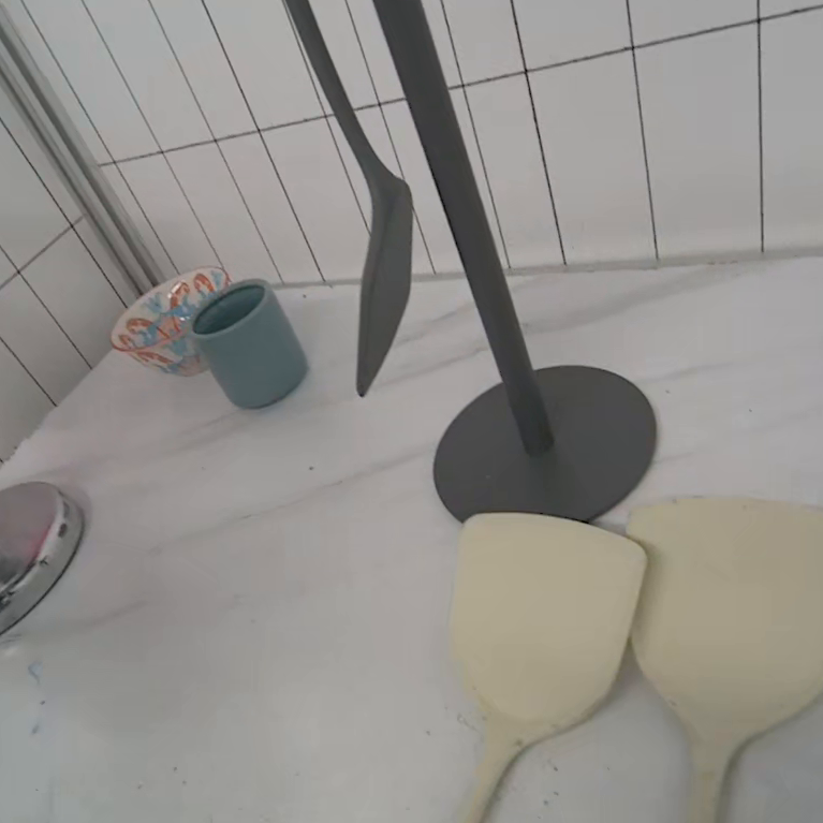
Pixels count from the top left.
What's the grasp width for the blue cup near x=250, y=342?
about 7.3 centimeters

ok so the dark grey spatula near x=384, y=283 and the blue cup near x=250, y=342, which one is further away from the camera in this shot
the blue cup

The kitchen utensil rack near x=465, y=171 to the dark grey spatula near x=384, y=283, how far?
about 6.6 centimeters

